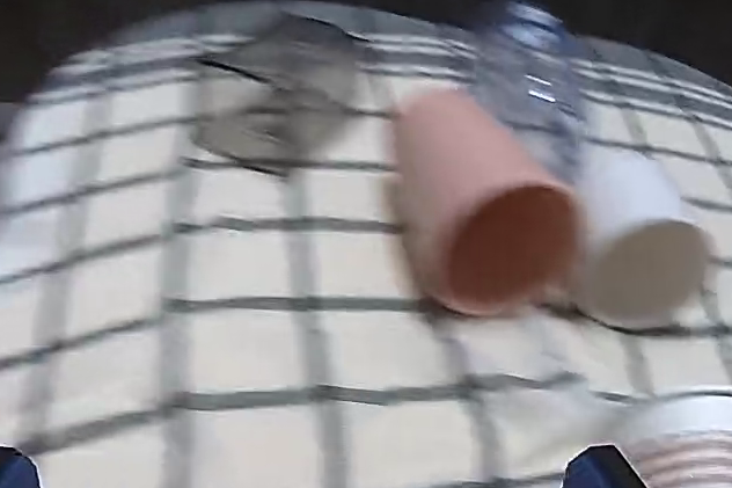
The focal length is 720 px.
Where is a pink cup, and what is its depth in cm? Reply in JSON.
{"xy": [492, 230], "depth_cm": 33.2}
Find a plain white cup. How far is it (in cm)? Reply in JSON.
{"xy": [646, 250], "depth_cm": 29.9}
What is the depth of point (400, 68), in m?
0.489
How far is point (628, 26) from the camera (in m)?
0.961
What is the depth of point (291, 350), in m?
0.305
